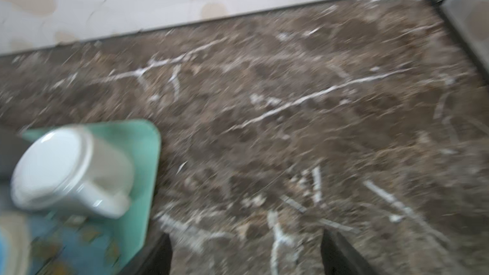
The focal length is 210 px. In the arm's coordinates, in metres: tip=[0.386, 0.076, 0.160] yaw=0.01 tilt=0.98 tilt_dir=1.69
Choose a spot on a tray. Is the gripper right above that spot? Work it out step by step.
Tray: at (135, 136)
Spot straight below the gripper: (269, 246)
Offset right in the picture ≈ -0.189 m
Offset up in the picture ≈ 0.130 m
Picture right, in the arm's axes = (cos(yaw), sin(yaw)) = (cos(0.01), sin(0.01)) = (1.000, 0.010)
Picture up, in the arm's axes = (-sin(yaw), cos(yaw)) = (-0.010, 1.000)
Move = offset right × picture right + offset up × picture up = -0.189 × (1.000, 0.010) + 0.130 × (-0.010, 1.000) = (-0.190, 0.128) m
Target = tip + move = (0.386, 0.076) + (-0.190, 0.128) = (0.196, 0.204) m
Distance to move = √((-0.190)² + 0.128²) = 0.229 m
Lined up (within 0.02 m)? 0.229 ≥ 0.02, so no
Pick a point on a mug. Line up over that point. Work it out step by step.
Mug: at (73, 175)
Spot straight below the gripper: (269, 246)
Offset right in the picture ≈ -0.183 m
Offset up in the picture ≈ 0.055 m
Picture right, in the arm's axes = (cos(yaw), sin(yaw)) = (cos(0.01), sin(0.01)) = (1.000, 0.010)
Picture up, in the arm's axes = (-sin(yaw), cos(yaw)) = (-0.010, 1.000)
Move = offset right × picture right + offset up × picture up = -0.183 × (1.000, 0.010) + 0.055 × (-0.010, 1.000) = (-0.184, 0.053) m
Target = tip + move = (0.386, 0.076) + (-0.184, 0.053) = (0.202, 0.129) m
Distance to move = √((-0.184)² + 0.053²) = 0.191 m
Already lined up (within 0.02 m)? 0.191 ≥ 0.02, so no
